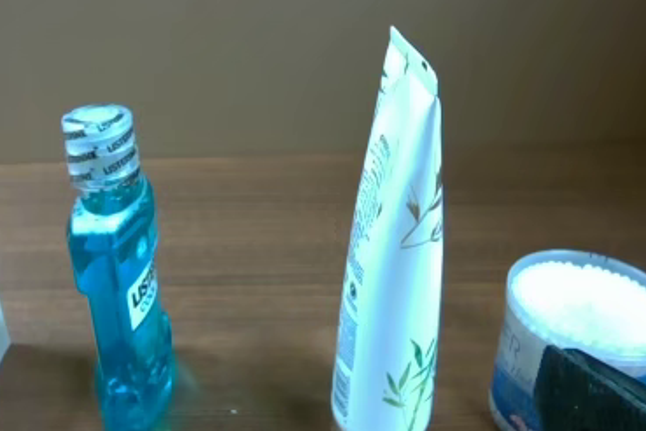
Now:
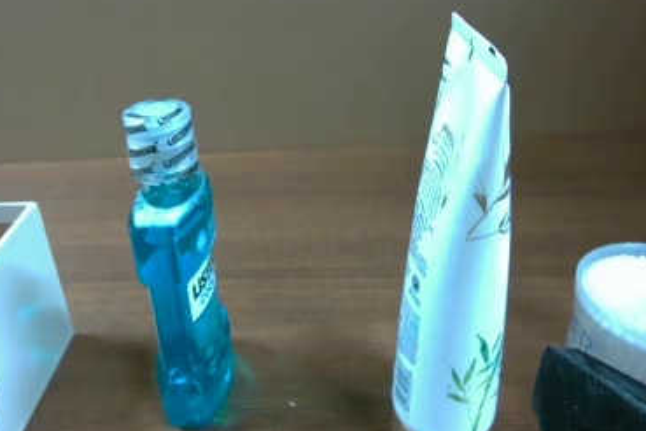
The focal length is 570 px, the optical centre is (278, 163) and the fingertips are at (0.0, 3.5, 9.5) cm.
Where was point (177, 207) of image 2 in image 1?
[117, 214]
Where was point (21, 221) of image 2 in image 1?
out of view
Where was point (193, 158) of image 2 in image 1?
[134, 164]
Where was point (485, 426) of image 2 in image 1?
[420, 429]
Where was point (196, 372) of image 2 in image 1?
[136, 381]
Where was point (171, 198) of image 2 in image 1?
[112, 205]
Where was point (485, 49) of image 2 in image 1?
[419, 64]
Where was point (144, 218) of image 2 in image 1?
[83, 225]
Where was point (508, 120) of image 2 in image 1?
[439, 131]
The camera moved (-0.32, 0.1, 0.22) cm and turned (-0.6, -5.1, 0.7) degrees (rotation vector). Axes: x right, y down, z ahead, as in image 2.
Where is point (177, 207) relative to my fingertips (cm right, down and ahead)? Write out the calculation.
Same point in image 1: (117, 214)
Lens distortion: small
With the camera's turn undone = (117, 214) rotated by (0.6, 5.1, -0.7) degrees = (171, 209)
Disparity in x = 171 - 177 = -6 px, too small to triangulate
Estimated depth ≈ 25.9 cm
Right of the camera = (x - centre x) · depth / focal length = (177 - 278) · 25.9 / 570 = -4.6 cm
Down from the camera = (y - centre y) · depth / focal length = (207 - 163) · 25.9 / 570 = 2.0 cm
From the fingertips = (right, down, depth) - fingertips = (-4.6, 2.0, 25.9) - (0.0, 3.5, 9.5) = (-4.6, -1.5, 16.4) cm
Is that point where the fingertips would close? no
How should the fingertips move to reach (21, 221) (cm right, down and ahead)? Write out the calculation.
Same point in image 1: out of view, so can't triangulate
Estimated depth ≈ 32.0 cm
Right of the camera = (x - centre x) · depth / focal length = (21 - 278) · 32.0 / 570 = -14.4 cm
Down from the camera = (y - centre y) · depth / focal length = (221 - 163) · 32.0 / 570 = 3.3 cm
From the fingertips = (right, down, depth) - fingertips = (-14.4, 3.3, 32.0) - (0.0, 3.5, 9.5) = (-14.4, -0.2, 22.5) cm
Is that point where the fingertips would close? no
